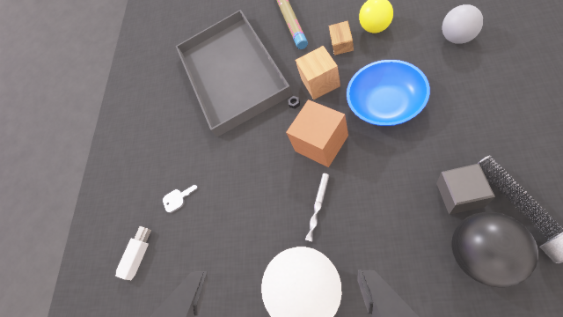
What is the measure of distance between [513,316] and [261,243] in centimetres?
22.0

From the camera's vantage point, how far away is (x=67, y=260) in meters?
0.390

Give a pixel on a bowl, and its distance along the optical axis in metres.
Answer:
[388,92], 0.369 metres

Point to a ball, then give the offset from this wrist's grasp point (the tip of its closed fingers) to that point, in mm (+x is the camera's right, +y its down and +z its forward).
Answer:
[301, 284], offset (14, 38, 86)

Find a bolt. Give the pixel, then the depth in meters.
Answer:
(527,207), 0.271 meters

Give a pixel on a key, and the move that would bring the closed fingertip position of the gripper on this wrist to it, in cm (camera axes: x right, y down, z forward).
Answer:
[177,199], offset (-12.2, -1.0, 22.1)

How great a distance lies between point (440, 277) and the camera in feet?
0.929

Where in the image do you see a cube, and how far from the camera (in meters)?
(318,132), 0.325 meters

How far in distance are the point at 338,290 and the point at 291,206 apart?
10.7 cm

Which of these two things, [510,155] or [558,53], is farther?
[558,53]

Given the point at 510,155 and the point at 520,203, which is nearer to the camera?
the point at 520,203

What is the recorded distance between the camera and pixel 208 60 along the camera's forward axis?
1.536 feet

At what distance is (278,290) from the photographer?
251 millimetres

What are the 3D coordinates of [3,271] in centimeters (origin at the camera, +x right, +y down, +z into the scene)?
(-129.7, 52.7, 153.3)

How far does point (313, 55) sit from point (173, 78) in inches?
8.48

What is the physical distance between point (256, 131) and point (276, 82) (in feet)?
0.236

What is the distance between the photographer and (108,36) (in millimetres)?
2115

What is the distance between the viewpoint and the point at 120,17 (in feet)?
7.126

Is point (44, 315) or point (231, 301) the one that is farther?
point (44, 315)

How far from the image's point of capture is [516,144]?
31.4 centimetres

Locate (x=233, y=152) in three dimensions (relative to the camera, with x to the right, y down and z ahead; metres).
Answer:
(-0.057, -0.007, 0.394)

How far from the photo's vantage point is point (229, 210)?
362mm
